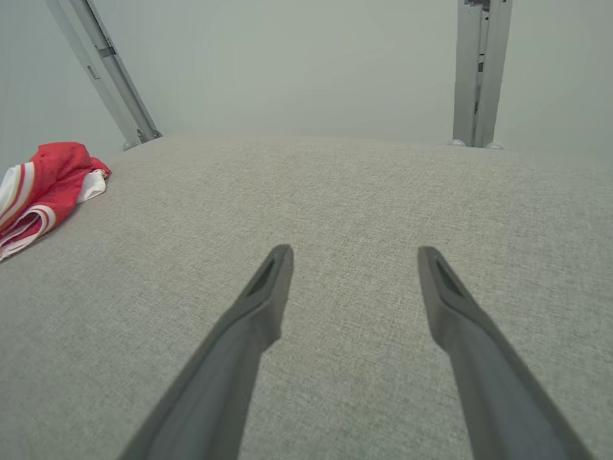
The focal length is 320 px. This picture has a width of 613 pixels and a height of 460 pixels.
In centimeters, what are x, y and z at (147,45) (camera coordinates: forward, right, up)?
(90.0, -43.4, 50.5)

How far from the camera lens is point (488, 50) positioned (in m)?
0.472

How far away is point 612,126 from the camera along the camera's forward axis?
43.0 centimetres

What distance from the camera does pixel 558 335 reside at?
13.8 cm

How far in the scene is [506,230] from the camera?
0.646 feet

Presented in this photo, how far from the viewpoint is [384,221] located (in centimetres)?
23.4

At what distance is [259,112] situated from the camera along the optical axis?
827 mm

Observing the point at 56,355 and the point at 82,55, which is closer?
the point at 56,355

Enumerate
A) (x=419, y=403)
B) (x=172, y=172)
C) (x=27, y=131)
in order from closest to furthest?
(x=419, y=403), (x=172, y=172), (x=27, y=131)

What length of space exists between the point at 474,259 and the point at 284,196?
0.174 meters

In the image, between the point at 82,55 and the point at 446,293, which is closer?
the point at 446,293

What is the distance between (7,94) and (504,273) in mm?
1071

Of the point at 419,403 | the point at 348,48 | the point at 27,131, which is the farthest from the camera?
the point at 27,131

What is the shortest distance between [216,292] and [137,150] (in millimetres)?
424

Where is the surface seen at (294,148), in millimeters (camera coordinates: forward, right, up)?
(399, -14, 102)

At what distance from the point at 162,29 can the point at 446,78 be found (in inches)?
28.60

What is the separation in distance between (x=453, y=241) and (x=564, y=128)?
1.516 feet

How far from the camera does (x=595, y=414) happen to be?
0.366 ft

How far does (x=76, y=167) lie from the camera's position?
40.9cm

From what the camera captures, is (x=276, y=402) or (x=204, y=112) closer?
(x=276, y=402)

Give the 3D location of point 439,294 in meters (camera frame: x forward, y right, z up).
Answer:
(0.080, 0.035, -0.017)

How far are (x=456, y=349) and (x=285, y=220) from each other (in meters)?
0.205

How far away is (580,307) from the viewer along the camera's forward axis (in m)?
0.145
